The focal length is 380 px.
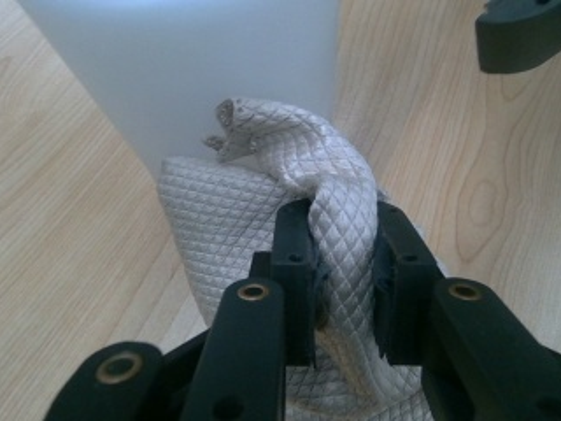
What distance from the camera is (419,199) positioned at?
0.597ft

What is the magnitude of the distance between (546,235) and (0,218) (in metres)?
0.263

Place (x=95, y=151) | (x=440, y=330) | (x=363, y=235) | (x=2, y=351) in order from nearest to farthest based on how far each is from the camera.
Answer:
(x=440, y=330), (x=363, y=235), (x=2, y=351), (x=95, y=151)

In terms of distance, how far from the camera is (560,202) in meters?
0.177

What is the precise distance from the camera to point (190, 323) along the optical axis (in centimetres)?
16.7

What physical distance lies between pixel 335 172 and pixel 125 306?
0.126 metres

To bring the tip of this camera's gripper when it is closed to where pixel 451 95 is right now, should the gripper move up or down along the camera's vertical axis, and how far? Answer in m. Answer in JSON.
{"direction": "up", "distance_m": 0.071}

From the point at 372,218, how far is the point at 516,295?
0.381ft

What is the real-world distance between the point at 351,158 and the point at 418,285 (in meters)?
0.035

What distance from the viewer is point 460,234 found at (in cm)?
17.4

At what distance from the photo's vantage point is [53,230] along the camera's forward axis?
0.618ft

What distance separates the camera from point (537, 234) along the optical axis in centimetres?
17.2

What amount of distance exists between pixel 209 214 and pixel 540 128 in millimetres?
184

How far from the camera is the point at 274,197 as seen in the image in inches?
4.00

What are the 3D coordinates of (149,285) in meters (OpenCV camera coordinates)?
(-0.059, 0.034, 0.175)

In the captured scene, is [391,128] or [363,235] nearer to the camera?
[363,235]

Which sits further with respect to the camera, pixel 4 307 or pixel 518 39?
pixel 4 307

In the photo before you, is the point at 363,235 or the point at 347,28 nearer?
the point at 363,235

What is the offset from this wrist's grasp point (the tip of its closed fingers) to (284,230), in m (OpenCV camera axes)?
(-0.014, -0.003, -0.027)

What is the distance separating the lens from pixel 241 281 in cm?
7.3

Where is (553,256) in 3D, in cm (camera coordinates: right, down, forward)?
(12.5, 2.1, 16.7)

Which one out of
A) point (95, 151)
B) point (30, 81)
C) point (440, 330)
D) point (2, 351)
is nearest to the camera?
point (440, 330)

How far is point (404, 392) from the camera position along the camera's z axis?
0.291 feet

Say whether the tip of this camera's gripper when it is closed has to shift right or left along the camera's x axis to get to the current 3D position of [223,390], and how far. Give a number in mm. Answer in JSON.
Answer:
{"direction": "left", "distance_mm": 22}

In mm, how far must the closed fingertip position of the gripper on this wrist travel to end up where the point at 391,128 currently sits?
109

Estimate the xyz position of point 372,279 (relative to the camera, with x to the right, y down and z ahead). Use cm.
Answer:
(2.1, 1.5, 8.4)
